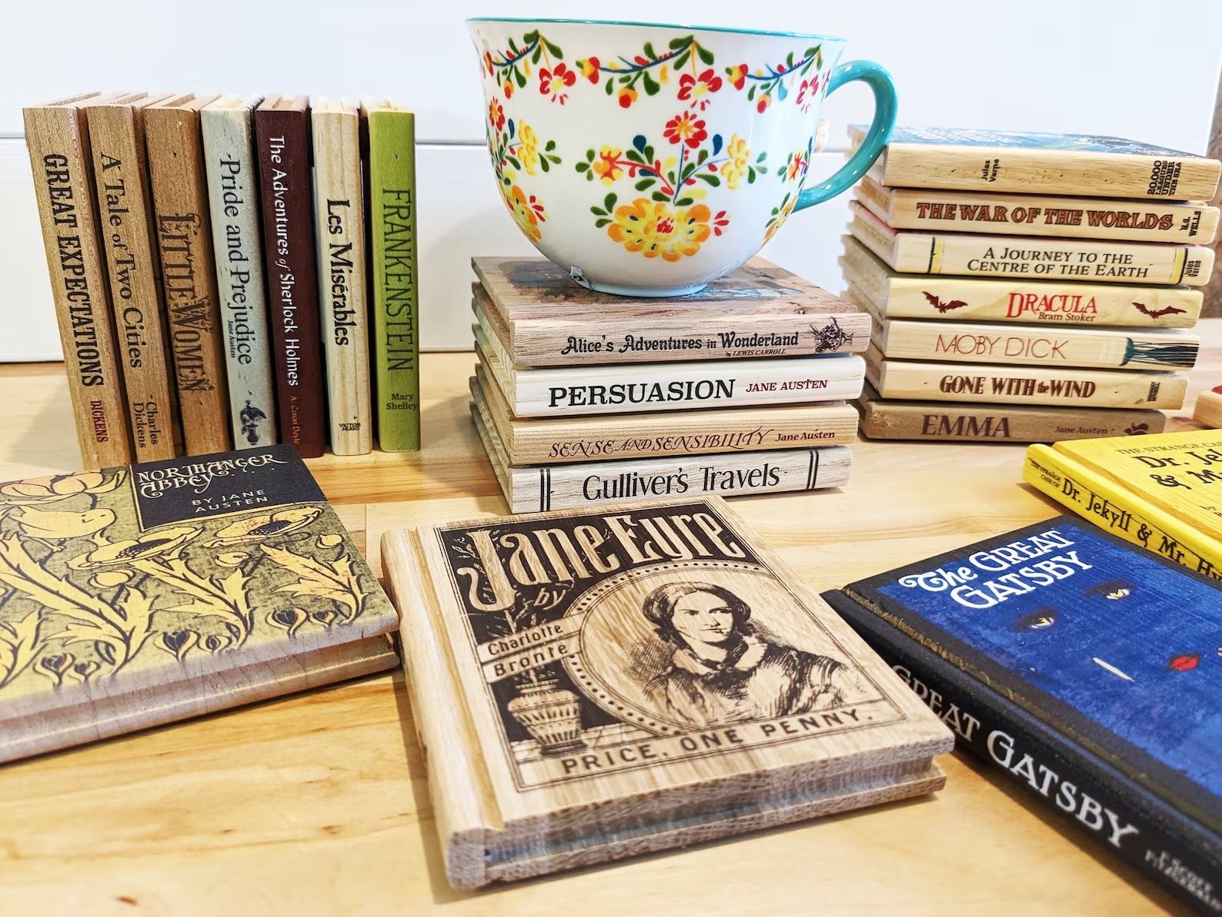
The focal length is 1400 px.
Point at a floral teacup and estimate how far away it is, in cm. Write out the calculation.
Position in the image: (661, 143)
Opposite edges: (489, 143), (885, 139)
Apparent size = sqrt((885 - 489)**2 + (143 - 139)**2) = 396 px
Real size ~ 11.0 cm
Depth = focal length * real size / apparent size = 1400 * 11.0 / 396 = 38.9 cm
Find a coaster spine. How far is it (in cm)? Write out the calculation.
Position in the image: (662, 430)
Opposite edges: (498, 433), (853, 430)
Apparent size = sqrt((853 - 498)**2 + (433 - 430)**2) = 355 px
Real size ~ 10.3 cm
Depth = focal length * real size / apparent size = 1400 * 10.3 / 355 = 40.6 cm
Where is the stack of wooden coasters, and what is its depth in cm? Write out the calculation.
Position in the image: (661, 386)
Opposite edges: (471, 383), (859, 390)
Apparent size = sqrt((859 - 471)**2 + (390 - 383)**2) = 388 px
Real size ~ 11.3 cm
Depth = focal length * real size / apparent size = 1400 * 11.3 / 388 = 40.8 cm
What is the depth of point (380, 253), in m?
0.418
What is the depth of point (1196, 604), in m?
0.339
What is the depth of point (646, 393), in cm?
40.2
